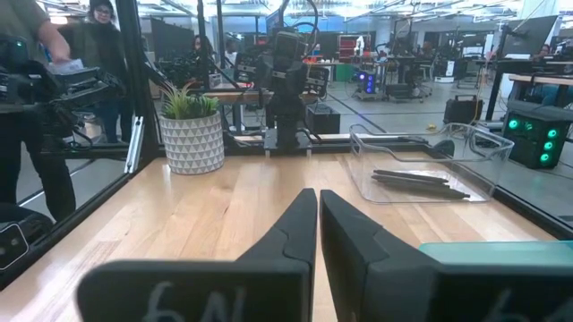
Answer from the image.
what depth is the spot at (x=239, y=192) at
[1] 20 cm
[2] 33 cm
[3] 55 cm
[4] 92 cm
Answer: [3] 55 cm
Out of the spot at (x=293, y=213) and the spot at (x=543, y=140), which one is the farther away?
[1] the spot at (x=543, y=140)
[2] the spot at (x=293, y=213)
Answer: [1] the spot at (x=543, y=140)
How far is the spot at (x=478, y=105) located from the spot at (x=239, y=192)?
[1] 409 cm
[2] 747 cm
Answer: [1] 409 cm
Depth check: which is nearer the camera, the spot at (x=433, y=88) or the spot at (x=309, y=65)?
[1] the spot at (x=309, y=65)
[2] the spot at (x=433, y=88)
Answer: [1] the spot at (x=309, y=65)
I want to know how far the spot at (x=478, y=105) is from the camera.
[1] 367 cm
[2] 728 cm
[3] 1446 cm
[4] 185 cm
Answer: [1] 367 cm
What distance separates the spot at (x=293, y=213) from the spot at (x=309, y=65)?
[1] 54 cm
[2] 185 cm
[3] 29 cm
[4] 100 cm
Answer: [1] 54 cm
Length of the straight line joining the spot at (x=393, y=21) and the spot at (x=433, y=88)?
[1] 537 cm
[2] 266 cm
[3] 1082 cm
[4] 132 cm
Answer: [4] 132 cm
